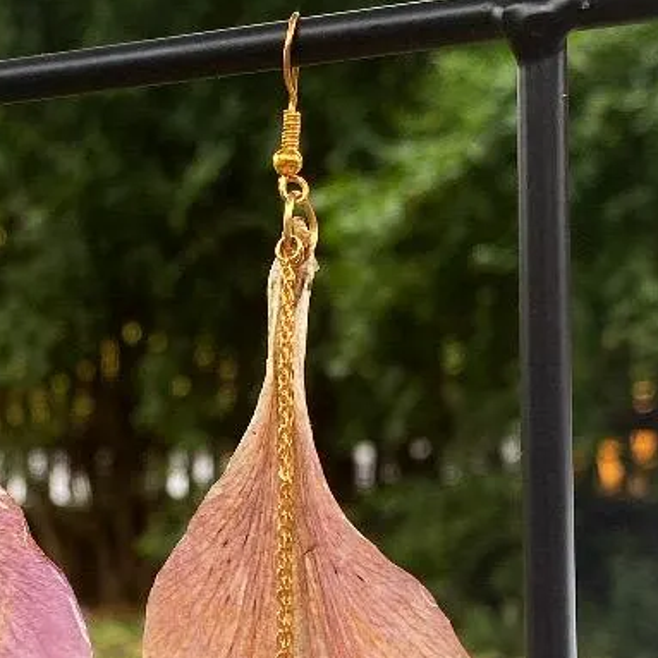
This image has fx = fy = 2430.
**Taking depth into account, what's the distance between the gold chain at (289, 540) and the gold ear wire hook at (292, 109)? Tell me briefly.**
Looks like 34 mm.

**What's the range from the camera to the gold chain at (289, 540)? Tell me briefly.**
The depth is 196 mm.

